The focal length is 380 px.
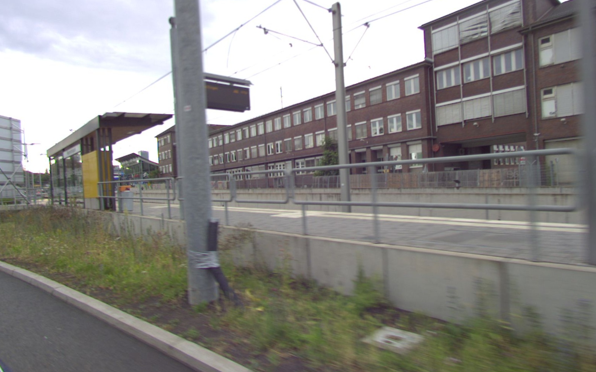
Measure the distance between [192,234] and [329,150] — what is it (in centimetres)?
4674

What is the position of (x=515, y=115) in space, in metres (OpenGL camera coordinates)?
(20.30, 6.40, -34.96)

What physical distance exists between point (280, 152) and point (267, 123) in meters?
5.52

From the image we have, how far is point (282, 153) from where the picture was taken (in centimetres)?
6234

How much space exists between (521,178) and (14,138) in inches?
1286

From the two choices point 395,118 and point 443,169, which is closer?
point 443,169

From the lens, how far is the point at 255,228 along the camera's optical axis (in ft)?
18.5

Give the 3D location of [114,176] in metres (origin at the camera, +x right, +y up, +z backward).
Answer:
(-6.25, 0.30, -12.88)

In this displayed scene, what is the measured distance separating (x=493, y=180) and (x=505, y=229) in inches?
1223

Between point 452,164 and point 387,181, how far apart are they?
8722 millimetres

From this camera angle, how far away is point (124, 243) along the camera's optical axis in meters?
9.32

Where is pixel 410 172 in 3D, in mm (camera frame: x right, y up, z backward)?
(12898, 1569, -42957)

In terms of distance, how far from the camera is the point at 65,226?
1140 cm

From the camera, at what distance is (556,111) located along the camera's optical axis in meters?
31.7

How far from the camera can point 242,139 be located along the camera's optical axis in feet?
238

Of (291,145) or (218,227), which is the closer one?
(218,227)

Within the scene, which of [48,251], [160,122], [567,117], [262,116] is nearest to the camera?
[48,251]

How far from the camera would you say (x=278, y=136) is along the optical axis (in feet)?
207

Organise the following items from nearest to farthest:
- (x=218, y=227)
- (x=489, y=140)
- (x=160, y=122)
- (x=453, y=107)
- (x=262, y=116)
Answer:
1. (x=218, y=227)
2. (x=160, y=122)
3. (x=453, y=107)
4. (x=489, y=140)
5. (x=262, y=116)

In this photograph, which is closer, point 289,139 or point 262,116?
point 289,139

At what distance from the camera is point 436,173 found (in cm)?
3659

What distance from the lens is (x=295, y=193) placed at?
523cm

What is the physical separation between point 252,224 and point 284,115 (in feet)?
187
